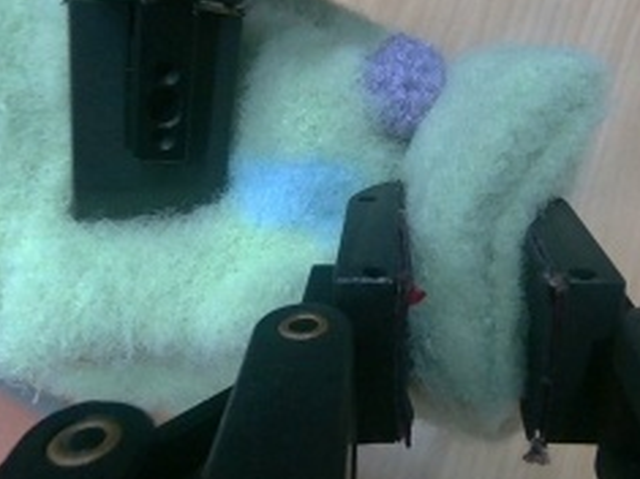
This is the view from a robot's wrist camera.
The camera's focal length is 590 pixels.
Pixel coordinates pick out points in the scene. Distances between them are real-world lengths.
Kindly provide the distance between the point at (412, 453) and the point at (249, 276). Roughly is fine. 14 centimeters
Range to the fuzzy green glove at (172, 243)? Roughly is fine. 11 centimeters
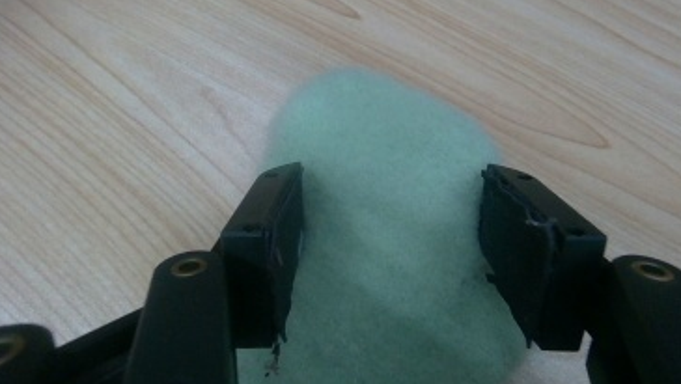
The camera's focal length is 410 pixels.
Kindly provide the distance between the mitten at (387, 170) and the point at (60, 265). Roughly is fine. 9 centimeters
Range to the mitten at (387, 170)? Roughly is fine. 9 centimeters
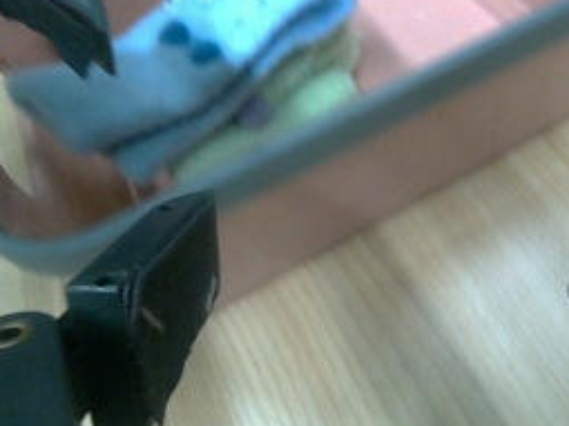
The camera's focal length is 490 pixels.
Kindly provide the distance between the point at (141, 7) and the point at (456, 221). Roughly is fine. 21 centimeters
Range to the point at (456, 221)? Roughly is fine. 21 centimeters
